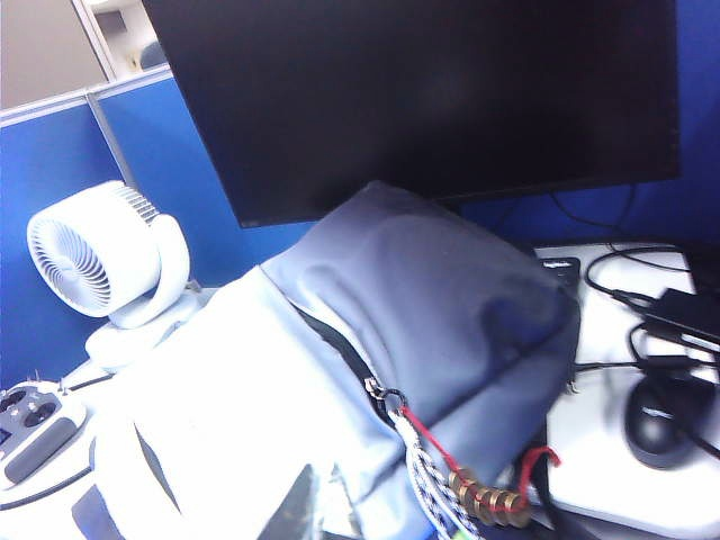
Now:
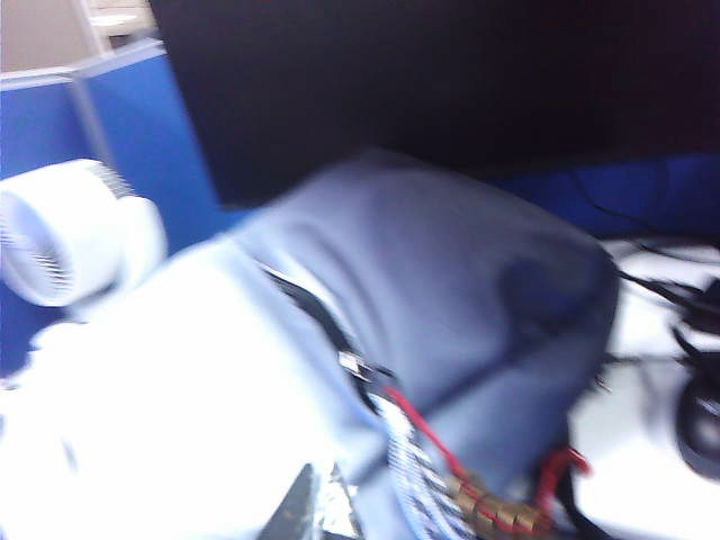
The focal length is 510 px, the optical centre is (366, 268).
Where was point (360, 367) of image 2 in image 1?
[375, 388]
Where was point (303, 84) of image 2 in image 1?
[310, 121]
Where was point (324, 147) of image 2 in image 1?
[331, 174]
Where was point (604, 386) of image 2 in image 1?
[573, 388]
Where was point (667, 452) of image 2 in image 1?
[620, 445]
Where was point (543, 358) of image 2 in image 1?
[519, 375]
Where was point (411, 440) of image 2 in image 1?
[418, 446]
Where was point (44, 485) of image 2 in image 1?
[129, 487]
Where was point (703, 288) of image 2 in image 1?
[657, 297]
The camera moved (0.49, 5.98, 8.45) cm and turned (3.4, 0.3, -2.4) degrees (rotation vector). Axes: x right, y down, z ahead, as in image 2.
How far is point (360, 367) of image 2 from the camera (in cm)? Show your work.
Same point in image 1: (375, 388)
Lens distortion: small
With the camera's turn undone = (375, 388) rotated by (-3.4, -0.3, 2.4) degrees = (367, 421)
Disparity in y = 421 - 367 = 54 px
Pixels from centre = 421 - 268 = 153 px
Depth = (focal length × move down - pixels from centre × move ahead) / disparity = (510 × 5.98 - 153 × 8.45) / 54 = (3049.8 - 1292.85) / 54 = 1756.95 / 54 = 32.5 cm
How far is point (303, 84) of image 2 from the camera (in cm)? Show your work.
Same point in image 1: (310, 121)
Lens distortion: small
With the camera's turn undone = (310, 121) rotated by (-3.4, -0.3, 2.4) degrees = (314, 151)
Disparity in y = 151 - 84 = 67 px
Pixels from centre = 151 - 268 = -117 px
Depth = (focal length × move down - pixels from centre × move ahead) / disparity = (510 × 5.98 - (-117) × 8.45) / 67 = (3049.8 - (-988.65)) / 67 = 4038.45 / 67 = 60.3 cm
